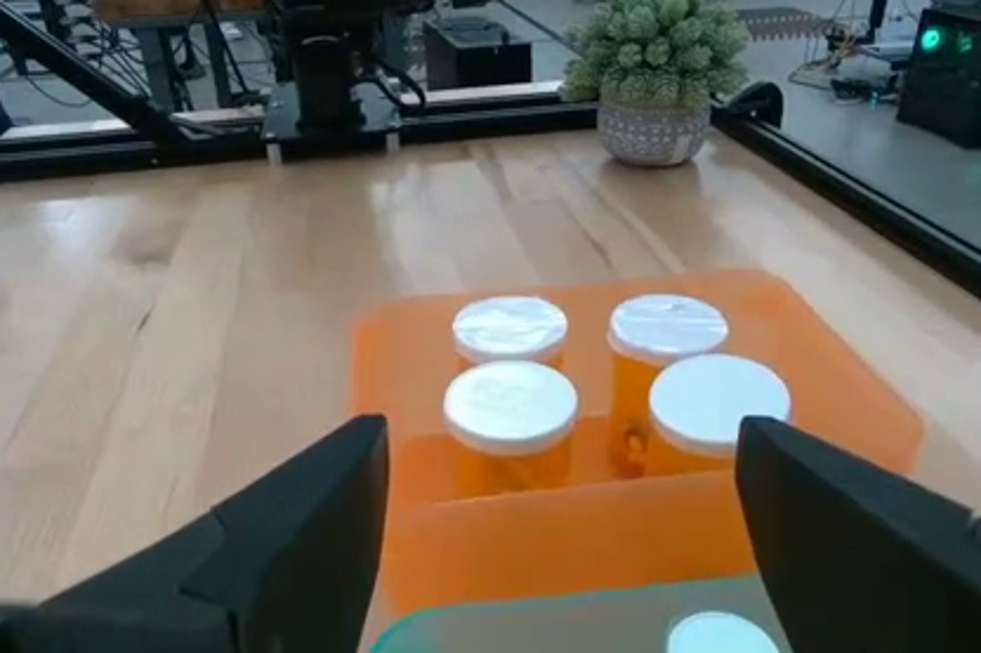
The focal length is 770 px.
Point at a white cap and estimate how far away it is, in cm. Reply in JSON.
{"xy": [715, 390], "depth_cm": 26.1}
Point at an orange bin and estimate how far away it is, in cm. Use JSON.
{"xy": [621, 531], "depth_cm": 22.7}
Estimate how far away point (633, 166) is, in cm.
66.4
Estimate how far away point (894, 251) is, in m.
0.522
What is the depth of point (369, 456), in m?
0.096
